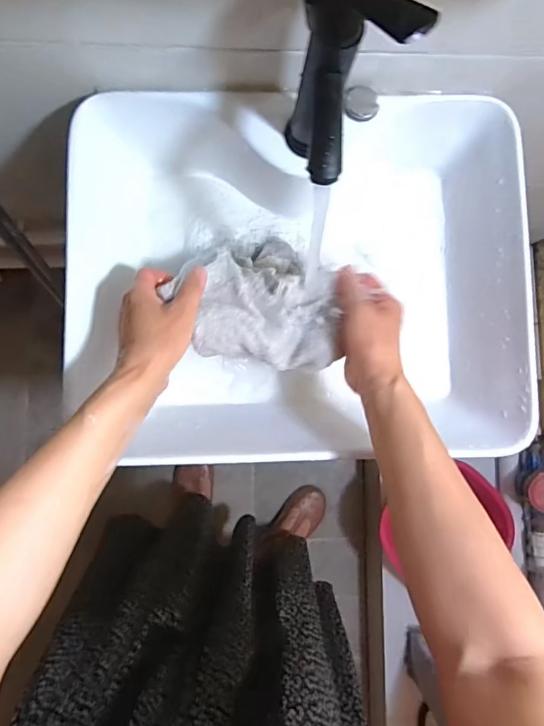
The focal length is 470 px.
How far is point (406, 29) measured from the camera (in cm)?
24.9

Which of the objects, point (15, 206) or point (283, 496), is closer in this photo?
point (15, 206)

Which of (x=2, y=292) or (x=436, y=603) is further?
(x=2, y=292)

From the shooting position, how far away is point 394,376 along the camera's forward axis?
0.410 metres

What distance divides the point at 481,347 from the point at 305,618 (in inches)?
19.80

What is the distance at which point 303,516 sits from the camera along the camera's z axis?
1.200m

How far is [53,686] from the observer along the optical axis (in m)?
0.580

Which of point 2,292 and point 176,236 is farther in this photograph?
point 2,292

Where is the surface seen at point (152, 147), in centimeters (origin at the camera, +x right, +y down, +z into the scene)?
(-13.6, -24.6, 51.6)

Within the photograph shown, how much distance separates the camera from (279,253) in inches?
21.38

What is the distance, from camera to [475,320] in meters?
0.525

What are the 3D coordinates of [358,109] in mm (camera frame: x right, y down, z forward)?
(89, -261, 457)

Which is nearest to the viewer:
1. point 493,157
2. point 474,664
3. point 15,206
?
point 474,664

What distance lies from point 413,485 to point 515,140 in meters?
0.366

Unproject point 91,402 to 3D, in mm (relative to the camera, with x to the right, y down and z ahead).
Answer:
(-140, 29, 370)

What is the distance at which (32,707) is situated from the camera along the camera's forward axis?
0.567 m

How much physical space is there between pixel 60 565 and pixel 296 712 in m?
0.365

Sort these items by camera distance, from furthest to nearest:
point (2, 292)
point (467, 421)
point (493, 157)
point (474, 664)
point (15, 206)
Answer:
point (2, 292) > point (15, 206) > point (467, 421) > point (493, 157) > point (474, 664)

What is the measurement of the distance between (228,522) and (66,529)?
932 mm

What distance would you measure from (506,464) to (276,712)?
77.4 cm

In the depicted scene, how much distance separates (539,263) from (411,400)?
831mm

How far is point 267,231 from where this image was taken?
0.554 metres

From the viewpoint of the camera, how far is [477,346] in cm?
52.4
